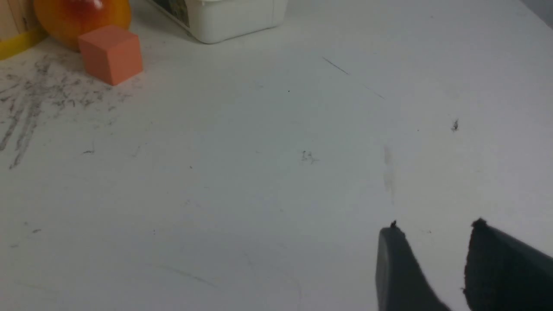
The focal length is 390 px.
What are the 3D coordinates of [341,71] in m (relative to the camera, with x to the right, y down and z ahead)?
(0.059, -0.093, 0.402)

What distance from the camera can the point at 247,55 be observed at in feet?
1.349

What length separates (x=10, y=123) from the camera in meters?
0.301

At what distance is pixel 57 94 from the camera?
333 millimetres

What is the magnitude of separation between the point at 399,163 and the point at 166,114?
0.636ft

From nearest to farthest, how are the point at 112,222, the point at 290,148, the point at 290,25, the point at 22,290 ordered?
1. the point at 22,290
2. the point at 112,222
3. the point at 290,148
4. the point at 290,25

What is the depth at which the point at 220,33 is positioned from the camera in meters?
0.412

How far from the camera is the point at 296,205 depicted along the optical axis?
267mm

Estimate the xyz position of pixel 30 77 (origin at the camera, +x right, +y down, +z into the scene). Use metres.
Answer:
(-0.222, -0.075, 0.345)

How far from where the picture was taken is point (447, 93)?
1.272 ft

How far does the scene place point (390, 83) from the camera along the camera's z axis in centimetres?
39.4

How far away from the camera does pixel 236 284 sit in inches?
8.71

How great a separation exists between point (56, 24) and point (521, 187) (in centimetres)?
40.3

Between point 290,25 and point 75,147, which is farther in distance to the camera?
point 290,25

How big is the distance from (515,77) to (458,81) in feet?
0.234

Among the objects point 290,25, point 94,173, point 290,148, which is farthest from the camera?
point 290,25

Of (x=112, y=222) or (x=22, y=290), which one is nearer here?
(x=22, y=290)

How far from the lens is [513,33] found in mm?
508

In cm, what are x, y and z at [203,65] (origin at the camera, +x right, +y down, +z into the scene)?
(-8.0, -9.6, 38.7)

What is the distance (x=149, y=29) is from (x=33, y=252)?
285 mm

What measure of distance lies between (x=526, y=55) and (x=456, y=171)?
25.6 cm

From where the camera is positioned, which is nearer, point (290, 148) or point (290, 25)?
point (290, 148)

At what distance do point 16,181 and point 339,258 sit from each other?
21.8cm
